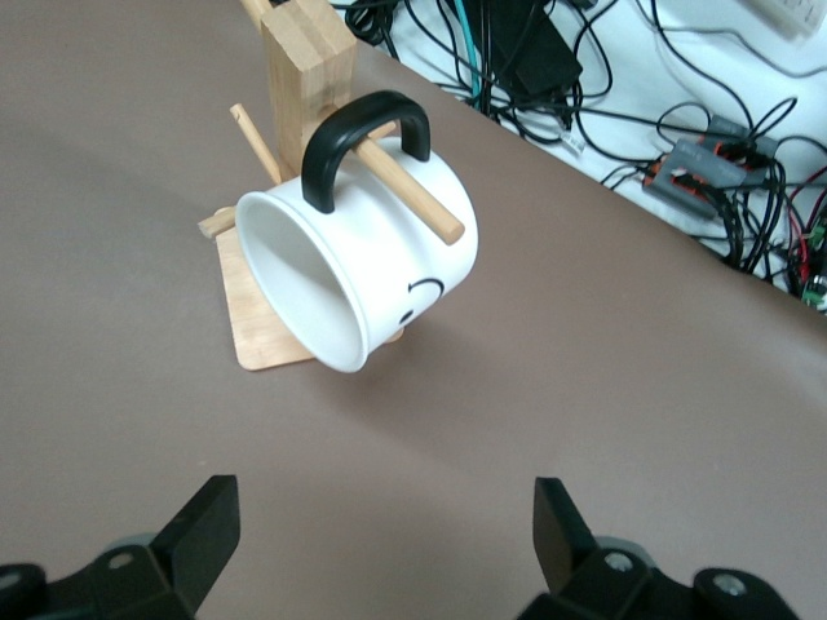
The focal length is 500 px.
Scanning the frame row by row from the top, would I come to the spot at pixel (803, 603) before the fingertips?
No.
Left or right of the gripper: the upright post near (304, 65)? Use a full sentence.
Relative to the end effector, the upright post near (304, 65) falls on the left.
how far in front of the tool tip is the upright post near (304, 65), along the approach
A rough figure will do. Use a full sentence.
The forward distance from the fingertips along the approach axis to the upright post near (304, 65) is 2 centimeters.
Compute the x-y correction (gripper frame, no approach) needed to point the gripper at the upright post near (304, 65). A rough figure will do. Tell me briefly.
You'd move 3 centimeters left and 15 centimeters up.
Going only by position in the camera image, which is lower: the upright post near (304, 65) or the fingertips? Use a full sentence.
In the camera image, the fingertips appear lower than the upright post near (304, 65).
